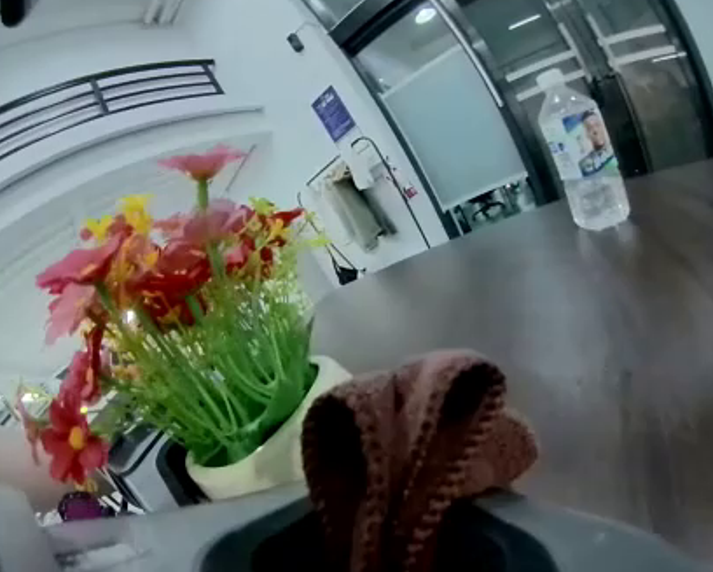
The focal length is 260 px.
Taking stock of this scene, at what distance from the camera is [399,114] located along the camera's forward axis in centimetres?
227.9

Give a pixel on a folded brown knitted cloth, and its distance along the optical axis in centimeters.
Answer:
(409,450), 6.9 centimeters

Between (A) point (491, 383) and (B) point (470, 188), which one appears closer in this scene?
(A) point (491, 383)

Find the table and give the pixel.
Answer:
[696,327]

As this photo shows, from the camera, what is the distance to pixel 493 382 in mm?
73

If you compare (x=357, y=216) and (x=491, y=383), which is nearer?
(x=491, y=383)

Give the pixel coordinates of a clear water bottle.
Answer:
(584, 151)

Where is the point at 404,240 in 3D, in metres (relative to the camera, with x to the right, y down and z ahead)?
(0.433, -0.422, 2.415)

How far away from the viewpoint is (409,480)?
6.7 centimetres

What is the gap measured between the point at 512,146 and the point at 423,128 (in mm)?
781

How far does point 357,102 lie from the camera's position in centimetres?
209.8

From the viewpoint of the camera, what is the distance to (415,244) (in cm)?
237.3

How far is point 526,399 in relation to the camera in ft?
0.414

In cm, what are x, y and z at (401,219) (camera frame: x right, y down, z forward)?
(38.7, -59.5, 234.0)

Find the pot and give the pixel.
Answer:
(269, 450)

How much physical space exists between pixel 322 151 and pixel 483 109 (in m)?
1.445

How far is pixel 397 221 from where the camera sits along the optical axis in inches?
93.11

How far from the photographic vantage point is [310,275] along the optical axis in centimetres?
315.0

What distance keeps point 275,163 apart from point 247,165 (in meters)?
0.479

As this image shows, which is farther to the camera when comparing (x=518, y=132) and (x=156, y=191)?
(x=156, y=191)

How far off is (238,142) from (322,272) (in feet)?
5.493
